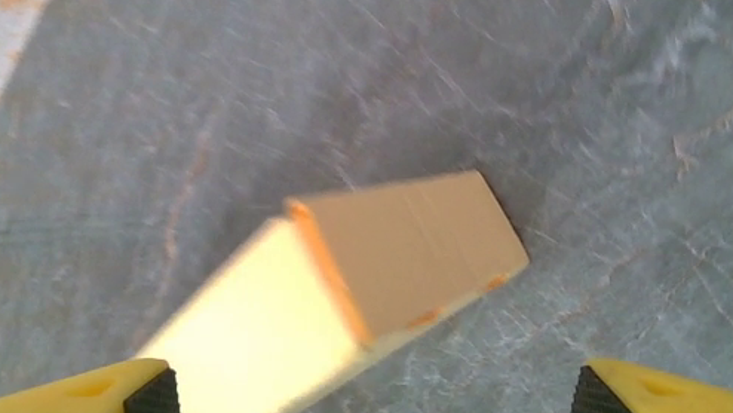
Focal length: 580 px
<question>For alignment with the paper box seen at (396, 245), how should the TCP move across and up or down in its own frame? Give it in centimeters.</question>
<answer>right: 0.7cm; down: 2.2cm</answer>
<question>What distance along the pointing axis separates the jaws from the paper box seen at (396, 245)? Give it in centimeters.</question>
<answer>roughly 7.3cm</answer>
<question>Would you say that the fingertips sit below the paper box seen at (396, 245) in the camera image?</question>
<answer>yes</answer>
